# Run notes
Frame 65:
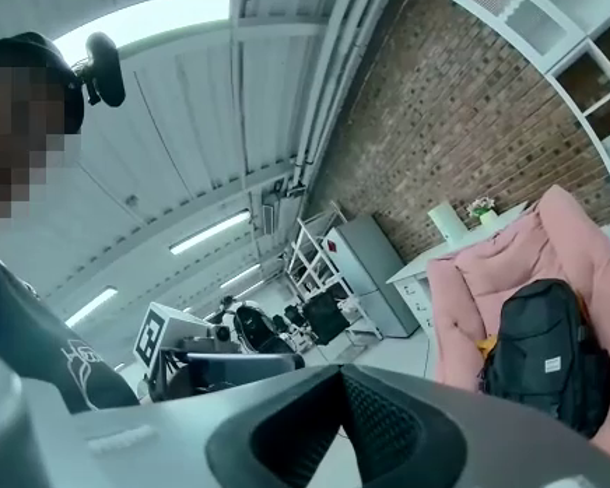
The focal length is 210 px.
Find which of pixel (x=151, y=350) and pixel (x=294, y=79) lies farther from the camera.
In this photo, of pixel (x=151, y=350) and pixel (x=294, y=79), the more distant one is pixel (x=294, y=79).

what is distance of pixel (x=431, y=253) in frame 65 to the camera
The image puts pixel (x=431, y=253) in frame 65 at a depth of 1.70 m.

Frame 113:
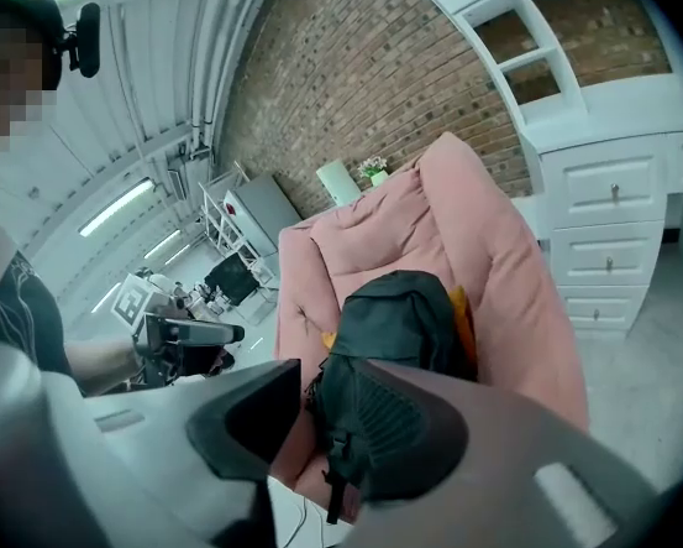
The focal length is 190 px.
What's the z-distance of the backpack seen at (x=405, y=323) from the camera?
The camera sees the backpack seen at (x=405, y=323) at a depth of 0.28 m.

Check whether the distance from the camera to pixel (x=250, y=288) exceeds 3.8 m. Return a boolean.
False

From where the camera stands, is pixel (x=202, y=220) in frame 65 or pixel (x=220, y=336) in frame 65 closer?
Pixel (x=202, y=220) in frame 65 and pixel (x=220, y=336) in frame 65 differ in depth, and the closer of them is pixel (x=220, y=336) in frame 65.

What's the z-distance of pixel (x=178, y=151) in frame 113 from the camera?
Pixel (x=178, y=151) in frame 113 sits 1.97 m from the camera.

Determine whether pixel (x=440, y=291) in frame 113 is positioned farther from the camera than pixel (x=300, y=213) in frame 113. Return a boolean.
False

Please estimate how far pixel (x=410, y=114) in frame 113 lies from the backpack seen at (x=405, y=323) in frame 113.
Measured point to point, pixel (x=410, y=114) in frame 113 and the backpack seen at (x=405, y=323) in frame 113 are 1.22 m apart.

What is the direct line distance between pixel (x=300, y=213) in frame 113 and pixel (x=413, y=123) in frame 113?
Pixel (x=413, y=123) in frame 113 lies at a distance from pixel (x=300, y=213) in frame 113 of about 1.62 m.

